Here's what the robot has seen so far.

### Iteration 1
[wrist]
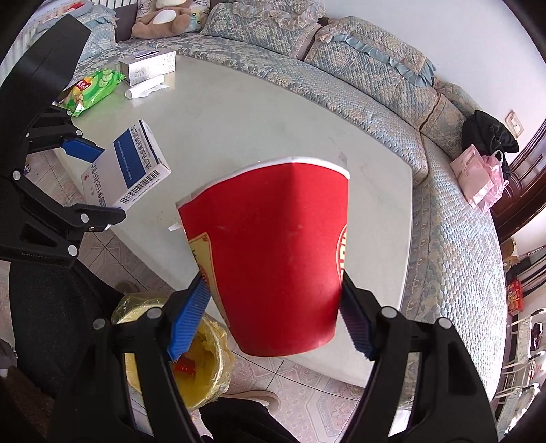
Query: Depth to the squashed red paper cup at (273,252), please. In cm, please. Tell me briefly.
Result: 8.6 cm or so.
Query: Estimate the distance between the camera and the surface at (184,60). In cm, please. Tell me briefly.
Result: Looks like 64.1 cm.

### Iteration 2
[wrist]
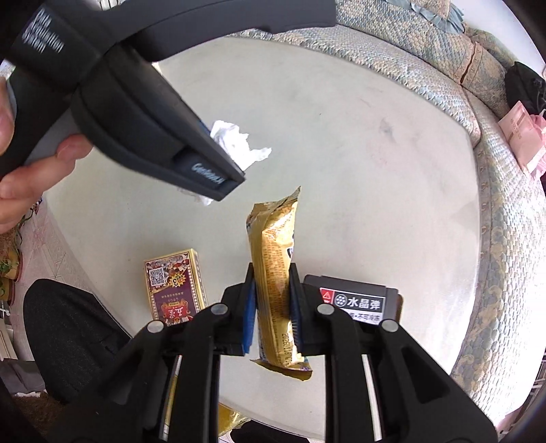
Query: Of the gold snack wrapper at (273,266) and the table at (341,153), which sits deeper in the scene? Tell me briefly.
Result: The table, I'd say.

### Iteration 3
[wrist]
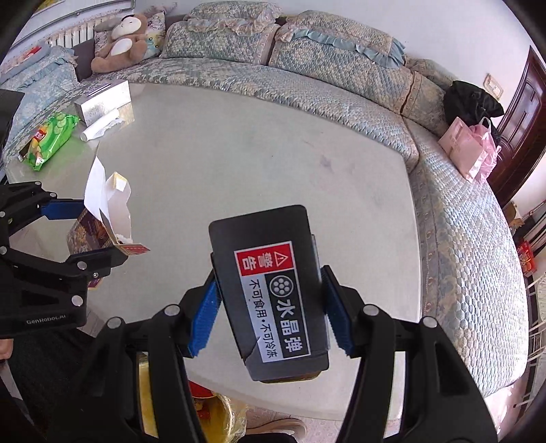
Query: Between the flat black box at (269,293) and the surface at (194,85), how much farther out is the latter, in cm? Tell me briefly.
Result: 73.6 cm more distance.
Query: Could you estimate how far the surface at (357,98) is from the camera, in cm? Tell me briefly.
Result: Roughly 101.8 cm from the viewpoint.
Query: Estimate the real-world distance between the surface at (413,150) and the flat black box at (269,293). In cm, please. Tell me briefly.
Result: Around 98.9 cm.
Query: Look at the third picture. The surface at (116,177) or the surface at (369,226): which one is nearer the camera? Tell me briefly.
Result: Going with the surface at (116,177).
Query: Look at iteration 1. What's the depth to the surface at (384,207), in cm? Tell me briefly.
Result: Around 44.8 cm.
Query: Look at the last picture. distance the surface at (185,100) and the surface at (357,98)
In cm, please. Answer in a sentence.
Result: They're about 96.9 cm apart.
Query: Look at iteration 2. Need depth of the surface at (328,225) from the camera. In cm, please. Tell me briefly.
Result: Approximately 19.7 cm.
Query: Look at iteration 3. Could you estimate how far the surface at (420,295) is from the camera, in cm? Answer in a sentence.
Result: It's roughly 28.2 cm from the lens.
